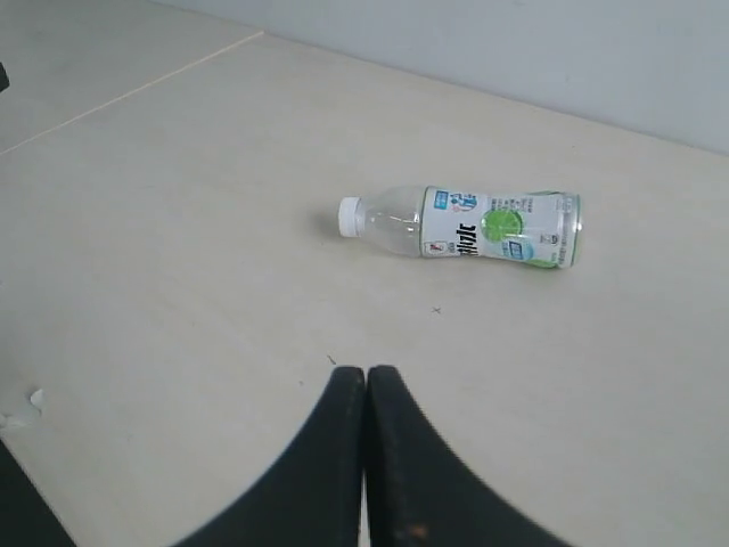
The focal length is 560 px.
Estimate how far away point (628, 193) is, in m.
0.61
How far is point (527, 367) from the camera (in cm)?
45.8
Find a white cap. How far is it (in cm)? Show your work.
Position in the image: (347, 207)
Edge pixels: (348, 236), (349, 197)
Span in pixels = √((349 - 348)² + (236 - 197)²) = 39 px
True span ≈ 3.9 cm
Distance = focal length · true span / span in pixels = 560 · 3.9 / 39 = 56.0 cm
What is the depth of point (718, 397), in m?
0.42
